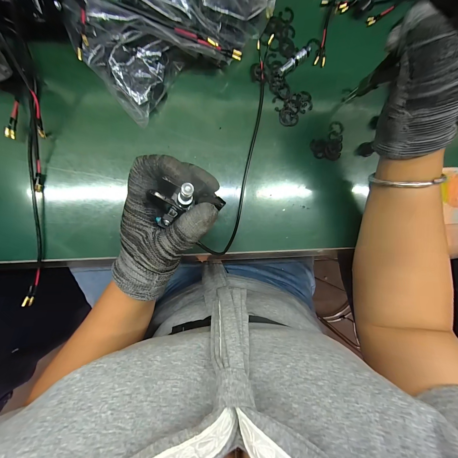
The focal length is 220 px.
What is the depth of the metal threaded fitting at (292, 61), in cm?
28.4
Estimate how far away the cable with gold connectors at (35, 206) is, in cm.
25.5
